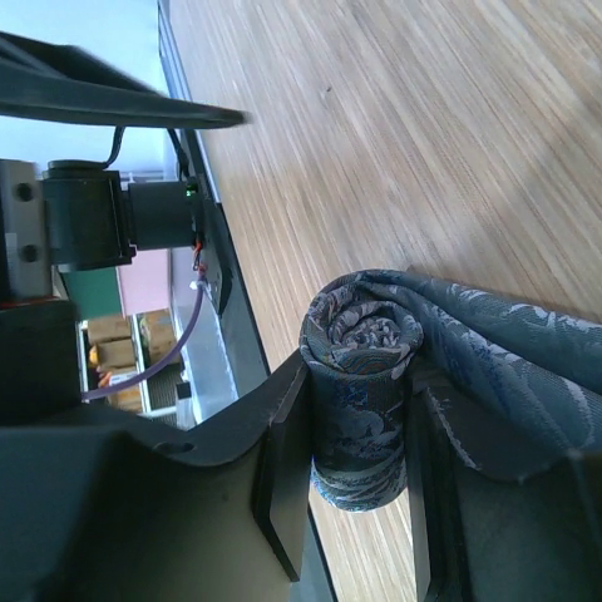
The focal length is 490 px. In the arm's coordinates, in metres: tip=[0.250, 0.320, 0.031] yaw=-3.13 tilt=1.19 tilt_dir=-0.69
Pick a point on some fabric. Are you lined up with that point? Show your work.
Fabric: pixel (577, 383)
Where the gripper would land if lowered vertically: (419, 349)
Error right in the image ≈ 0.067 m
Error up in the image ≈ 0.015 m (as if seen from straight overhead; perspective puts the point's pixel below the landing spot)
Image right, in the arm's axes = (cos(yaw), sin(yaw)) = (cos(-3.13), sin(-3.13)) = (-1.000, -0.012)
Image up, in the arm's axes = (-sin(yaw), cos(yaw)) = (0.012, -1.000)
Move = error right · image right + error up · image up = 0.067 · (-1.000, -0.012) + 0.015 · (0.012, -1.000) = (-0.067, -0.016) m
New position = tip + move = (0.250, 0.320) + (-0.067, -0.016) = (0.183, 0.304) m
Distance to move = √((-0.067)² + (-0.016)²) = 0.069 m
Lined up (within 0.02 m)? 0.069 ≥ 0.02, so no
